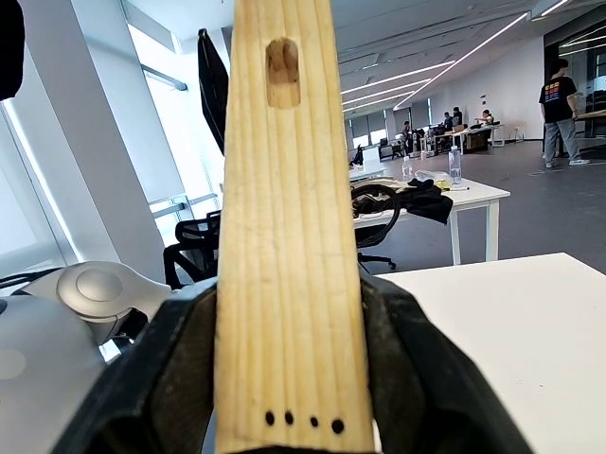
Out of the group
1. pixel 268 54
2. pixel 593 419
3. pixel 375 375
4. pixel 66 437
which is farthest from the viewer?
pixel 593 419

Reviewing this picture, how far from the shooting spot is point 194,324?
69mm

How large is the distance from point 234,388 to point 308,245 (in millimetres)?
42

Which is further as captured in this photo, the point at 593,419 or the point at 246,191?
the point at 593,419

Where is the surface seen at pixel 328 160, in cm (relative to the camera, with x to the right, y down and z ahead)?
(0.9, -2.8, 8.7)

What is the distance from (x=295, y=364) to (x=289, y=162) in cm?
5.8

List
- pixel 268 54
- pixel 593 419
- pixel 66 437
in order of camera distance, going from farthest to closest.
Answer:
pixel 593 419 > pixel 268 54 > pixel 66 437

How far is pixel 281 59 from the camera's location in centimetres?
9.9

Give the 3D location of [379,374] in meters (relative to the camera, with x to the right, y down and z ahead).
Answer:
(0.020, 0.029, 0.069)

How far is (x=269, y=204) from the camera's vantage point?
0.086 metres

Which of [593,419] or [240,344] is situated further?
[593,419]

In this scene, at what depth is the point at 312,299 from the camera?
7.7cm

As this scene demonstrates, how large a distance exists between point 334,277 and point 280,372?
0.028 m

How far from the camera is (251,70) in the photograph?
96 millimetres

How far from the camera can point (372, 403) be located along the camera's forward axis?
0.072 metres

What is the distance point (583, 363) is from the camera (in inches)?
15.84

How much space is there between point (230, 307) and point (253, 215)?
28 mm

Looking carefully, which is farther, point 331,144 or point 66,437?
point 331,144

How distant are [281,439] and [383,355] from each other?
0.032 metres

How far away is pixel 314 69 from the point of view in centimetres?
9.4

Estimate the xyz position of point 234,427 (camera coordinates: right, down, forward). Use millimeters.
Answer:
(-15, 42, 70)

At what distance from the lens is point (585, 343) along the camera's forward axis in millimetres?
433

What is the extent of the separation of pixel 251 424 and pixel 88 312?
0.292 m
